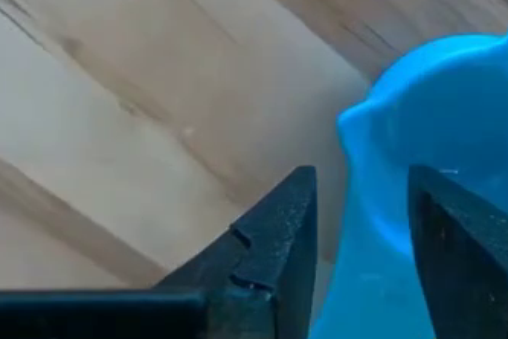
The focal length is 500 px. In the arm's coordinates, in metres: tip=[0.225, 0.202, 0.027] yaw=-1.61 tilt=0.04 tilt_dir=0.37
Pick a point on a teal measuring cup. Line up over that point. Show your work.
Teal measuring cup: pixel (487, 136)
Where the gripper would land: (366, 168)
Gap right in the image ~ 0.033 m
Gap up in the image ~ 0.002 m
Image right, in the arm's axes = (cos(yaw), sin(yaw)) = (cos(-1.61), sin(-1.61)) = (-0.039, -0.999)
Image up, in the arm's axes = (-sin(yaw), cos(yaw)) = (0.999, -0.039)
Move = gap right * image right + gap up * image up = 0.033 * (-0.039, -0.999) + 0.002 * (0.999, -0.039) = (0.001, -0.033) m
New position = tip + move = (0.225, 0.202) + (0.001, -0.033) = (0.226, 0.169) m
Distance to move = sqrt(0.001**2 + (-0.033)**2) = 0.033 m
Lined up already (within 0.02 m)? 0.033 >= 0.02, so no
